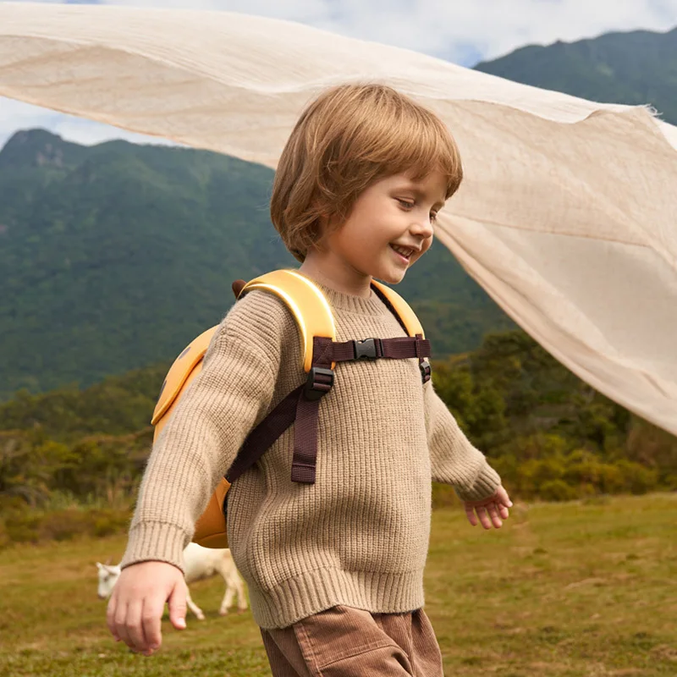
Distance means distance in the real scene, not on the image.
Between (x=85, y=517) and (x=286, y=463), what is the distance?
7.81m

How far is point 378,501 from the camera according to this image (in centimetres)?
163

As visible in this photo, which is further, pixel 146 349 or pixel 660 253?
pixel 146 349

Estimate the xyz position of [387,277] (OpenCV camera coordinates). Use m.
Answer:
(0.09, -0.11, 1.71)

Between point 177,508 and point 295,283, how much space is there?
19.1 inches

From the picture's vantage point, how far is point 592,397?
596 inches

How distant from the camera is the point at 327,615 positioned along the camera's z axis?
1548 millimetres

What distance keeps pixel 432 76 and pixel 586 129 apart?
44 centimetres

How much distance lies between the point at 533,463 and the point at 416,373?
9232 millimetres

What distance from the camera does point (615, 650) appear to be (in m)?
3.96

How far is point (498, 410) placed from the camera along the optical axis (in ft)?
45.7

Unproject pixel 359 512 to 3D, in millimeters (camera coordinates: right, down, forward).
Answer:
(36, 304, 1620)

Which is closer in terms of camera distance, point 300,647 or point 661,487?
point 300,647

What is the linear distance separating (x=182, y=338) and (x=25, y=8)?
70.2 m

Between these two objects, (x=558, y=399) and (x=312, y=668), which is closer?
(x=312, y=668)

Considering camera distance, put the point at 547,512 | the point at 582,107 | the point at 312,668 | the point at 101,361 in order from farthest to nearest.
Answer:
the point at 101,361
the point at 547,512
the point at 582,107
the point at 312,668

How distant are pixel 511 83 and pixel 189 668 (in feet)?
8.95

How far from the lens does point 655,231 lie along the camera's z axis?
247cm

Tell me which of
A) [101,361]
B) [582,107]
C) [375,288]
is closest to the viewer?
[375,288]

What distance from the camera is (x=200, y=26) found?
8.68 feet

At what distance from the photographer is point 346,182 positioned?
5.46 feet

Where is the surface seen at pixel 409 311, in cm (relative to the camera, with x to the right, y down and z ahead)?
(15, -6, 191)

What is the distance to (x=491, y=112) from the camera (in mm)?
2410
